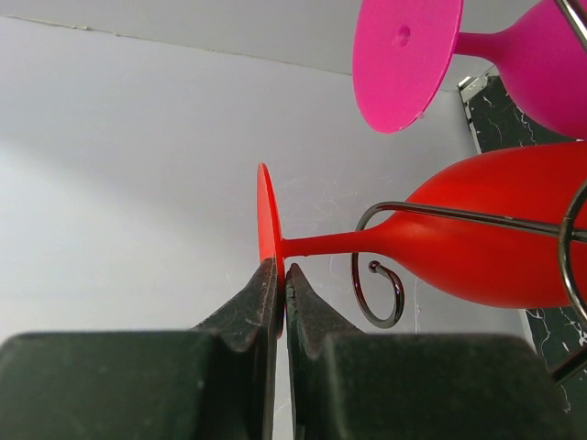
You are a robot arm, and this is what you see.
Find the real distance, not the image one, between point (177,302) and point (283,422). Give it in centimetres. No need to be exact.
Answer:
16
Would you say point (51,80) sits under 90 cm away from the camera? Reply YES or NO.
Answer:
YES
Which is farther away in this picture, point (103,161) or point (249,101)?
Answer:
point (249,101)
